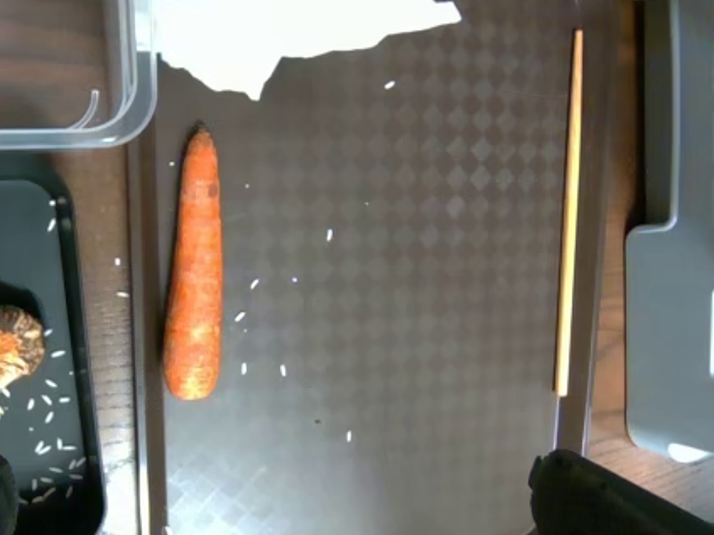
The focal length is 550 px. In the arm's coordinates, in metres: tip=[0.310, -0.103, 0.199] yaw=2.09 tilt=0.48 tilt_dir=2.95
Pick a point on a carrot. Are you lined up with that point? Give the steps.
Carrot: pixel (194, 309)
Where the gripper would land: (153, 315)
Error right in the picture: about 0.018 m
Error up in the picture: about 0.006 m
Picture right, in the arm's axes = (cos(yaw), sin(yaw)) = (cos(2.09), sin(2.09)) = (-0.496, 0.868)
Picture up, in the arm's axes = (-sin(yaw), cos(yaw)) = (-0.868, -0.496)
Move = error right * picture right + error up * picture up = 0.018 * (-0.496, 0.868) + 0.006 * (-0.868, -0.496) = (-0.014, 0.013) m
New position = tip + move = (0.310, -0.103) + (-0.014, 0.013) = (0.296, -0.090) m
Distance to move = sqrt((-0.014)^2 + 0.013^2) = 0.019 m
Lined up (within 0.02 m)? 0.019 < 0.02, so yes
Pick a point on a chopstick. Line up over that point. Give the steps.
Chopstick: pixel (578, 41)
Where the gripper would land: (153, 315)
Error right in the picture: about 0.271 m
Error up in the picture: about 0.169 m
Picture right, in the arm's axes = (cos(yaw), sin(yaw)) = (cos(2.09), sin(2.09)) = (-0.496, 0.868)
Picture up, in the arm's axes = (-sin(yaw), cos(yaw)) = (-0.868, -0.496)
Move = error right * picture right + error up * picture up = 0.271 * (-0.496, 0.868) + 0.169 * (-0.868, -0.496) = (-0.281, 0.151) m
New position = tip + move = (0.310, -0.103) + (-0.281, 0.151) = (0.029, 0.048) m
Distance to move = sqrt((-0.281)^2 + 0.151^2) = 0.319 m
Lined up already (within 0.02 m)? 0.319 >= 0.02, so no
